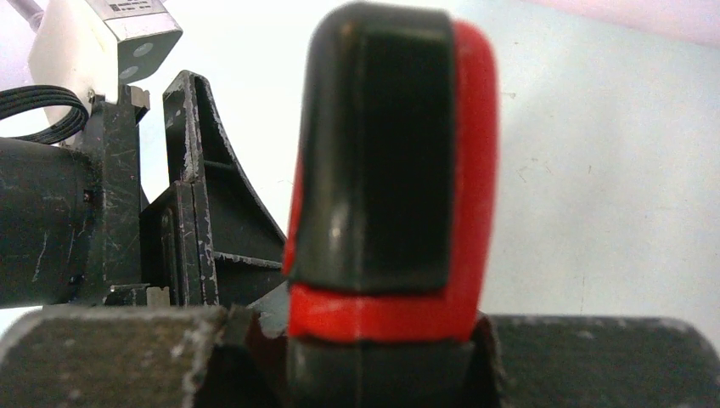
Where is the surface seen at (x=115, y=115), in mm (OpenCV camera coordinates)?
(-89, -32, 131)

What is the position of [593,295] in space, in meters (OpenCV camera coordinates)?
(0.187, 0.073, 0.293)

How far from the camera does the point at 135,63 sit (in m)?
0.177

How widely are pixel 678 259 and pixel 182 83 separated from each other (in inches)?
15.09

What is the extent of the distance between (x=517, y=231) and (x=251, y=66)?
370mm

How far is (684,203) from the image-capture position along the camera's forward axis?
0.328 m

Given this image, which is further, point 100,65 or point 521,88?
point 521,88

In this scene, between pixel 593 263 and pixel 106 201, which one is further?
pixel 593 263

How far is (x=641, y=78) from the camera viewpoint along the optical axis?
40.7cm

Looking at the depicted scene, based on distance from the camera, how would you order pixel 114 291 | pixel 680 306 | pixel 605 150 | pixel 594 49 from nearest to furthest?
pixel 114 291
pixel 680 306
pixel 605 150
pixel 594 49

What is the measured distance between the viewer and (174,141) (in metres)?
0.143

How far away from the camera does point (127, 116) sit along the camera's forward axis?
13.4cm

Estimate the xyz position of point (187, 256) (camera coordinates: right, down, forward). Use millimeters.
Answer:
(-55, 16, 113)

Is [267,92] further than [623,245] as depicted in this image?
Yes

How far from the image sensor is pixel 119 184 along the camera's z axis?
0.122 metres

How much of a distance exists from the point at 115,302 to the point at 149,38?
0.413 ft

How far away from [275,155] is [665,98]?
1.393ft

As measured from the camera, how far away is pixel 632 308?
0.938 feet

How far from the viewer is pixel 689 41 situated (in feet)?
1.413

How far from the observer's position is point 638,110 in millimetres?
385

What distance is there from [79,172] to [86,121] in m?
0.029

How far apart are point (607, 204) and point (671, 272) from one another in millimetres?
72

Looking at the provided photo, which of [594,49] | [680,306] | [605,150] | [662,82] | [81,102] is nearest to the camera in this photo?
[81,102]
